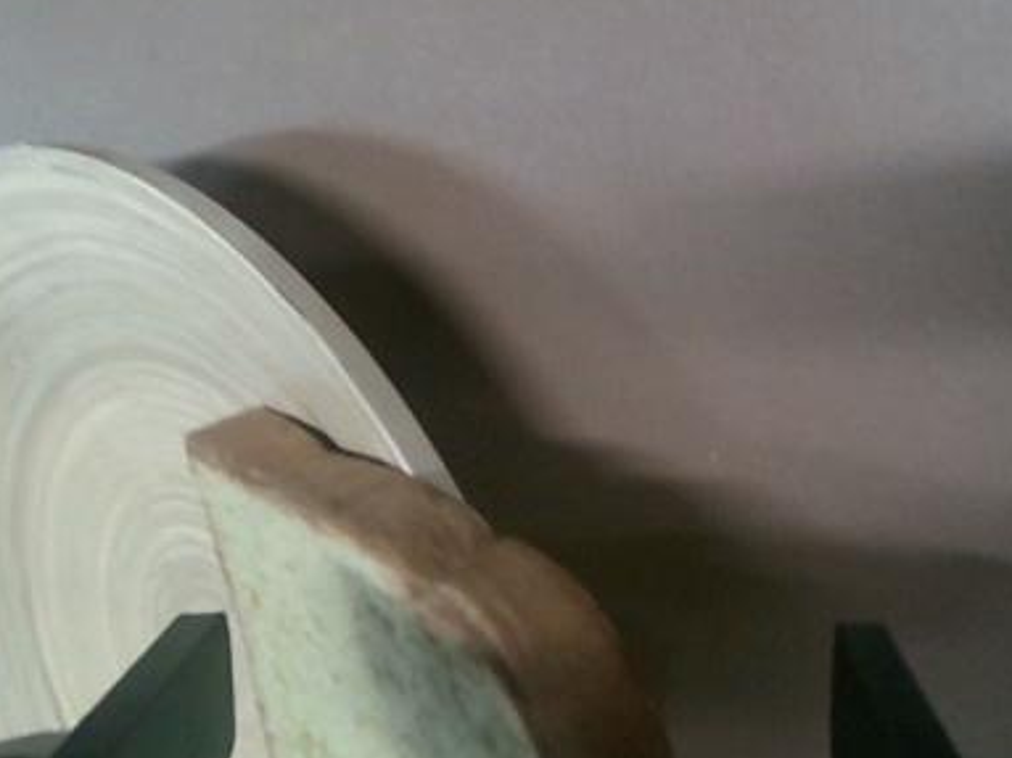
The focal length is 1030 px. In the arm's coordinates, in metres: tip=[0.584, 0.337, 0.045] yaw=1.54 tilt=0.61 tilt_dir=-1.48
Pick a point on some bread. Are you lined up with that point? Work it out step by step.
Bread: at (447, 698)
Going straight down, the gripper lands at: (541, 648)
Offset right in the picture ≈ -0.006 m
Offset up in the picture ≈ -0.002 m
Picture right, in the arm's axes = (cos(yaw), sin(yaw)) = (cos(1.54), sin(1.54)) = (0.031, 1.000)
Picture up, in the arm's axes = (-sin(yaw), cos(yaw)) = (-1.000, 0.031)
Move = offset right × picture right + offset up × picture up = -0.006 × (0.031, 1.000) + (-0.002) × (-1.000, 0.031) = (0.002, -0.006) m
Target = tip + move = (0.584, 0.337) + (0.002, -0.006) = (0.586, 0.331) m
Distance to move = √(0.002² + (-0.006)²) = 0.006 m
Lined up (within 0.02 m)? 0.006 < 0.02, so yes
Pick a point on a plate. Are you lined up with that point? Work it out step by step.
Plate: at (19, 405)
Going straight down, the gripper lands at: (541, 648)
Offset right in the picture ≈ -0.225 m
Offset up in the picture ≈ -0.006 m, ignoring height (the point only appears above the landing spot because of the viewpoint)
Picture right, in the arm's axes = (cos(yaw), sin(yaw)) = (cos(1.54), sin(1.54)) = (0.031, 1.000)
Picture up, in the arm's axes = (-sin(yaw), cos(yaw)) = (-1.000, 0.031)
Move = offset right × picture right + offset up × picture up = -0.225 × (0.031, 1.000) + (-0.006) × (-1.000, 0.031) = (-0.001, -0.225) m
Target = tip + move = (0.584, 0.337) + (-0.001, -0.225) = (0.583, 0.112) m
Distance to move = √((-0.001)² + (-0.225)²) = 0.225 m
Lined up (within 0.02 m)? 0.225 ≥ 0.02, so no
